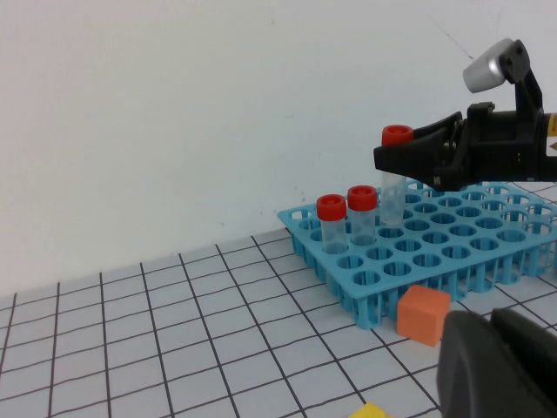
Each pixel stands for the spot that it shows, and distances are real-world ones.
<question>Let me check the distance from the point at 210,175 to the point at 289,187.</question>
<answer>Around 110 mm</answer>
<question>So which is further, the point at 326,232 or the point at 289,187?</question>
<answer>The point at 289,187</answer>
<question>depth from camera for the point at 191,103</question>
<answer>Around 614 mm</answer>
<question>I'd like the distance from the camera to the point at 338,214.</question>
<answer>Around 520 mm</answer>
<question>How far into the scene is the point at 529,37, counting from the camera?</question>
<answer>Around 746 mm</answer>
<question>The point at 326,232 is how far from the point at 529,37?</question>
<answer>Around 455 mm</answer>
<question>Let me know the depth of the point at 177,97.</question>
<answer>Around 606 mm</answer>
